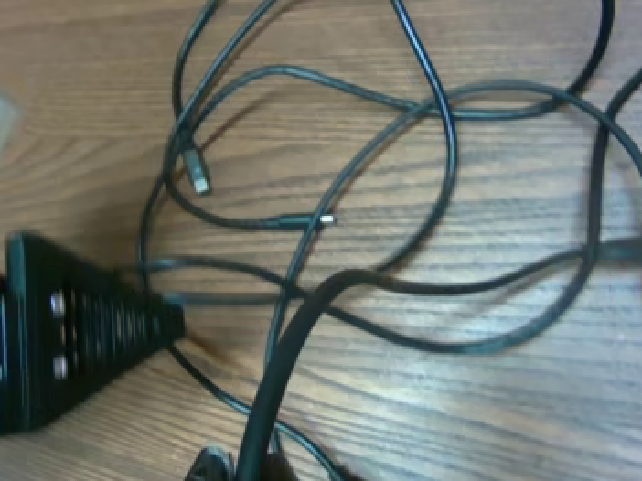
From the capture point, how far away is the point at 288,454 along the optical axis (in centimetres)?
30.1

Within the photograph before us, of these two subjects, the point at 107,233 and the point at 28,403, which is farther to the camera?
the point at 107,233

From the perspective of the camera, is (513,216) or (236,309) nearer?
(513,216)

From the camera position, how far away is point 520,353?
279 mm

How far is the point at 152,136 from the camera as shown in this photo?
373 millimetres

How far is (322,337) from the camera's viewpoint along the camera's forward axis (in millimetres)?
309

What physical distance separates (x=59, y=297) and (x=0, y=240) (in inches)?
9.00

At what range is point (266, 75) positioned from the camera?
35.5 centimetres

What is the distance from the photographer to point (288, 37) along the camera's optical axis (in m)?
0.36

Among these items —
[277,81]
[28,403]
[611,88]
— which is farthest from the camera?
[277,81]

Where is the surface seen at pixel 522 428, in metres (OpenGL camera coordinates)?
(0.089, -0.084, -0.272)

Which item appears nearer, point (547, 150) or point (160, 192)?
point (547, 150)

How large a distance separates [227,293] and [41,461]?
163 millimetres

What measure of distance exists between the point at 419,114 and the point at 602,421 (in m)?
0.17

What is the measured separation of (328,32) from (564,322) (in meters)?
0.20

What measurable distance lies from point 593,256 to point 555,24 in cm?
11.7

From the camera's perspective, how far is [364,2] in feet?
1.13

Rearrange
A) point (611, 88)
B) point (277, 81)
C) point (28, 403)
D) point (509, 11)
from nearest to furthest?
point (28, 403), point (611, 88), point (509, 11), point (277, 81)

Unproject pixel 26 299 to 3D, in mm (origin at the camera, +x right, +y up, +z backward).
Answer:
(-99, -20, -189)

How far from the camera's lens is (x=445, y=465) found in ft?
0.91

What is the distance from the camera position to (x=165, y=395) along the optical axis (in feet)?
1.08

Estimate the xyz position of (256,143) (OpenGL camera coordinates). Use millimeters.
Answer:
(-38, 56, -346)

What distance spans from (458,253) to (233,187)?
13.2cm
